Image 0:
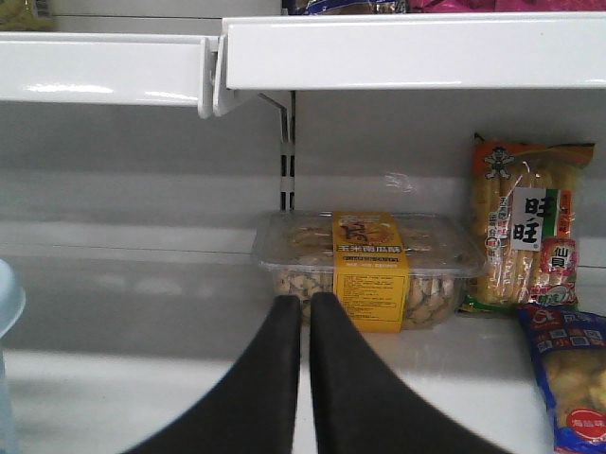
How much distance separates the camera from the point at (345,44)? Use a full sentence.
The point at (345,44) lies at roughly 19.1 cm from the camera.
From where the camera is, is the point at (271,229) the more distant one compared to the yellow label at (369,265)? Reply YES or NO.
YES
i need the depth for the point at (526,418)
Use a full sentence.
The depth of the point at (526,418) is 38.9 cm.
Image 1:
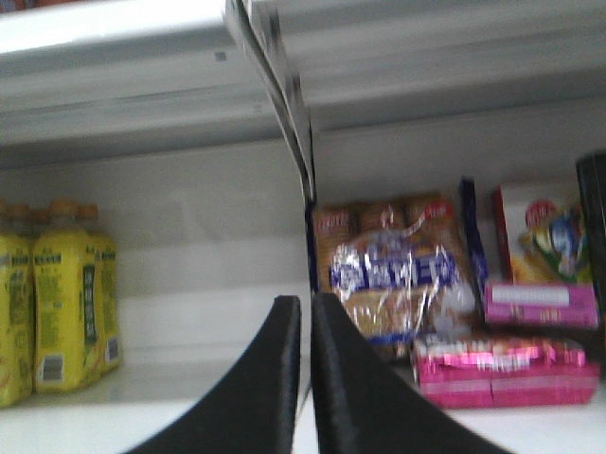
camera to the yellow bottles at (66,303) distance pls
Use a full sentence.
Seen from the camera, the yellow bottles at (66,303) lies at a depth of 52.4 cm.
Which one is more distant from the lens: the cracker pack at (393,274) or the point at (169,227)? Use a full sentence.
Of the two, the cracker pack at (393,274) and the point at (169,227), the farther is the point at (169,227).
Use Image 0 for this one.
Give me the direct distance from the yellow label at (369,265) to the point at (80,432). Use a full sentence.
The real-world distance between the yellow label at (369,265) and the point at (80,432) is approximately 28.4 cm.
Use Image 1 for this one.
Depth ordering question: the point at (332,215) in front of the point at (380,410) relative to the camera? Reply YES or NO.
NO
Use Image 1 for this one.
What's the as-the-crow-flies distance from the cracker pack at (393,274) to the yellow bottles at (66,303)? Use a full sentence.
The cracker pack at (393,274) and the yellow bottles at (66,303) are 36.5 cm apart.
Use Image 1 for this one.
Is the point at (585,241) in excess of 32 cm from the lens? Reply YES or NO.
YES
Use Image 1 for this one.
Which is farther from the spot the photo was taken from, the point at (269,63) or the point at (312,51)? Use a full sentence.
Checking the point at (269,63) against the point at (312,51), the farther from the camera turns out to be the point at (312,51).
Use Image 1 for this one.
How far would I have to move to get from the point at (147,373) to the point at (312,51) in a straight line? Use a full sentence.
The estimated distance from the point at (312,51) to the point at (147,373) is 43.5 cm.
